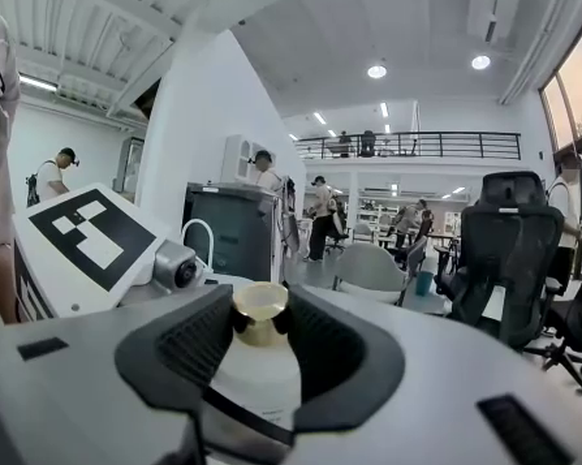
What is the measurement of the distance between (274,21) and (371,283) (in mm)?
5668

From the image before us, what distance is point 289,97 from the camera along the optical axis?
5875 mm

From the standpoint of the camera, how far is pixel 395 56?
3780 millimetres

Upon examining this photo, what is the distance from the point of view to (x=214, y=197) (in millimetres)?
1194

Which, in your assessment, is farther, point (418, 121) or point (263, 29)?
point (418, 121)

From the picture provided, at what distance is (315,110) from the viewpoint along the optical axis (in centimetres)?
581.9

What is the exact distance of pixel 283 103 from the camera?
19.921 ft

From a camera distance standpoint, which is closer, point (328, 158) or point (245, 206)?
point (245, 206)

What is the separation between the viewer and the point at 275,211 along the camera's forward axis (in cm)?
143.9

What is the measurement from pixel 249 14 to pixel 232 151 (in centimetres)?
174.3

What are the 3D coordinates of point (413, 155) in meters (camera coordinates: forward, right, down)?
(4.998, 3.554, -2.017)

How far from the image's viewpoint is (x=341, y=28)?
3150mm

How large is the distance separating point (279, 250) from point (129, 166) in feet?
7.928

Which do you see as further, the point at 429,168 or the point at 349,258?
the point at 429,168

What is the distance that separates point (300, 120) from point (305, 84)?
133.9cm

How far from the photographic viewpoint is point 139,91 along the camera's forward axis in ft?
5.813

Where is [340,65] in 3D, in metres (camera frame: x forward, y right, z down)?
(4.434, 1.626, -4.673)

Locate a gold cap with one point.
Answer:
(259, 308)
